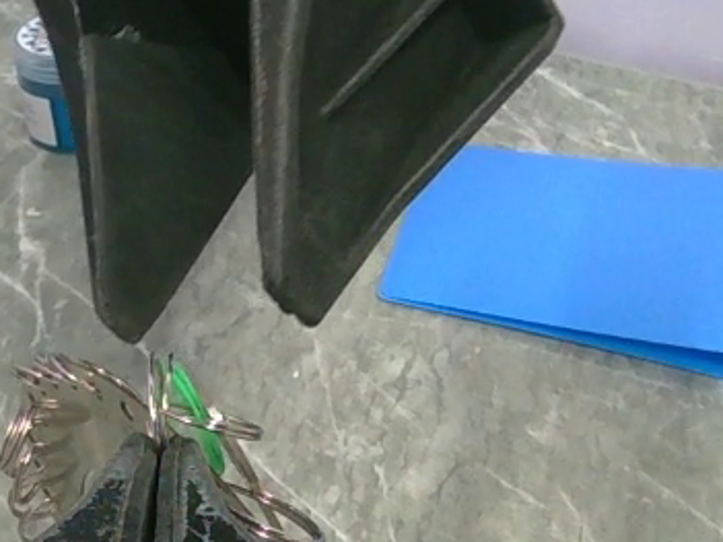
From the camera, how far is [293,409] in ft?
1.425

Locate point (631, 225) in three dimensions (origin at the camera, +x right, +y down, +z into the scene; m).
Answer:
(0.151, -0.024, 0.548)

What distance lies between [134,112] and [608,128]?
0.500m

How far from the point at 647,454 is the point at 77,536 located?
1.263 ft

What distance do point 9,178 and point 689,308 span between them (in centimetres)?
40.4

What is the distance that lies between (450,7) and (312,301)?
0.069m

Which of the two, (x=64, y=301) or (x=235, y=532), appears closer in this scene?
(x=235, y=532)

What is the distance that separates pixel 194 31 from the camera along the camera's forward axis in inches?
8.69

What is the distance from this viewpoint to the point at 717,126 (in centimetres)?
66.0

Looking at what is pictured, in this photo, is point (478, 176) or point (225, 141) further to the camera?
point (478, 176)

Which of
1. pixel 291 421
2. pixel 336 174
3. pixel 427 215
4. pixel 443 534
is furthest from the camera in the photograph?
pixel 427 215

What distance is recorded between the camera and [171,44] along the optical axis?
21.4 centimetres

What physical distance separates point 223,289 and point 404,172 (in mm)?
331

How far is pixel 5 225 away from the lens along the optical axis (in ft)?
1.689

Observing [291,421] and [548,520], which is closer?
[548,520]

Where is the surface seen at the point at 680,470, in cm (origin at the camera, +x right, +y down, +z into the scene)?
(14.4, 9.3, 43.2)

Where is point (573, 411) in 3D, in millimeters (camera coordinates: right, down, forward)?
(101, 69, 452)

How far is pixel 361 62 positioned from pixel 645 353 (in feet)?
1.164

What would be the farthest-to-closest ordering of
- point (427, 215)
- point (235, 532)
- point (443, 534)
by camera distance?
point (427, 215) > point (443, 534) > point (235, 532)

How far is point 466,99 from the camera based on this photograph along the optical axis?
18.1cm

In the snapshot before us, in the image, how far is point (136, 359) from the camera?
446 mm

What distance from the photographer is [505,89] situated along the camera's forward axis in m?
0.181

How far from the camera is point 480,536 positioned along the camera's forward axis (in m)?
0.392
